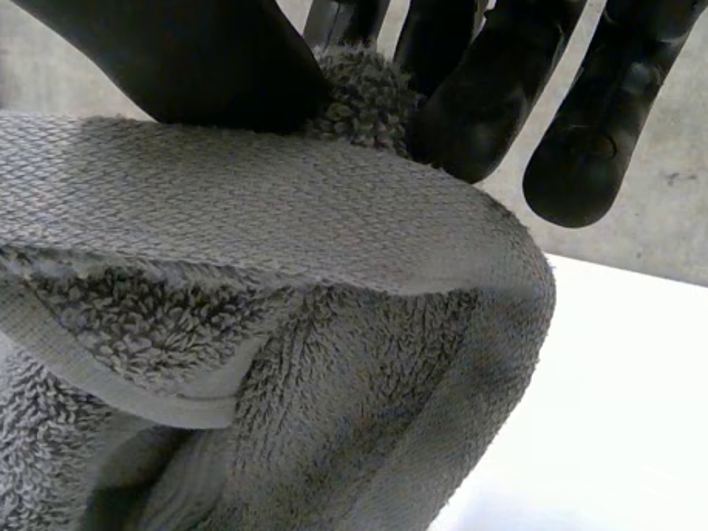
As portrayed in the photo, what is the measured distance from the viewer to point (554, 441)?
419 mm

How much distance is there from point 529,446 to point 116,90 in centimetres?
74.0

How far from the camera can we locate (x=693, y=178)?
0.58 m

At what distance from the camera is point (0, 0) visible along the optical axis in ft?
2.95

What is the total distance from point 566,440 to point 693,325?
0.21 m

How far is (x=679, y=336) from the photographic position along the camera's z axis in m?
0.52

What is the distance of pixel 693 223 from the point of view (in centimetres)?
60.0

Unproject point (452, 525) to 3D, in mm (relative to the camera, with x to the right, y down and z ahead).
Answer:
(59, 154, 368)

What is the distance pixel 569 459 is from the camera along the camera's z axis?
40.4 centimetres

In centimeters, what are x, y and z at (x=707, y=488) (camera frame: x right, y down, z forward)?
(21.9, 13.8, 37.5)

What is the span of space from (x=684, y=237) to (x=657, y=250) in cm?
2.8

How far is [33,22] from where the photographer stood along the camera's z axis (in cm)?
88.8

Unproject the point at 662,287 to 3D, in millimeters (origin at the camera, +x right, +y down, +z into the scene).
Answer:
(310, 22, 601)

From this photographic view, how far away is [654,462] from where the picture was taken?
1.295 feet

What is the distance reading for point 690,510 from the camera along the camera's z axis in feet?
1.19

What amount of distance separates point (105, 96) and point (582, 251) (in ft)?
2.25
